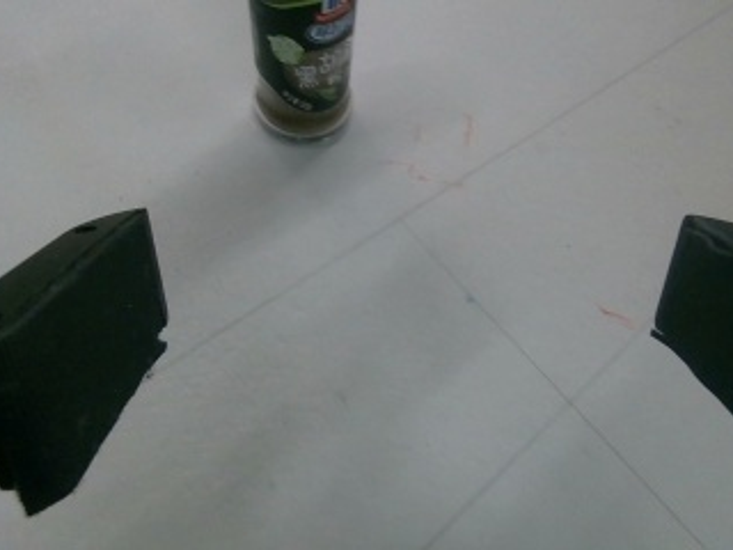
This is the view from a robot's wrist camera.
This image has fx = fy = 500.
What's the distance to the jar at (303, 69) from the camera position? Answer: The camera is 176 mm from the jar at (303, 69).
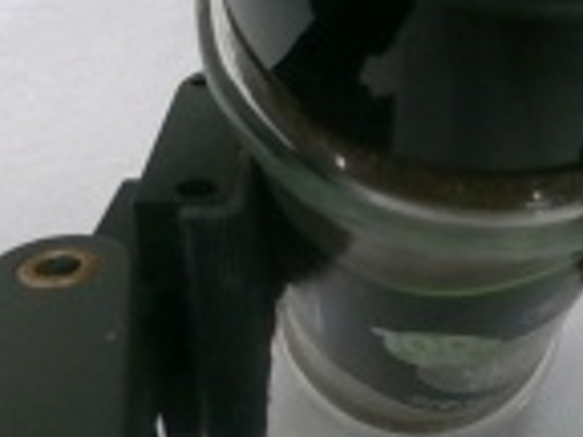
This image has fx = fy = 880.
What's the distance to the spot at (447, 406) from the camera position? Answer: The camera is 103 mm from the spot at (447, 406).
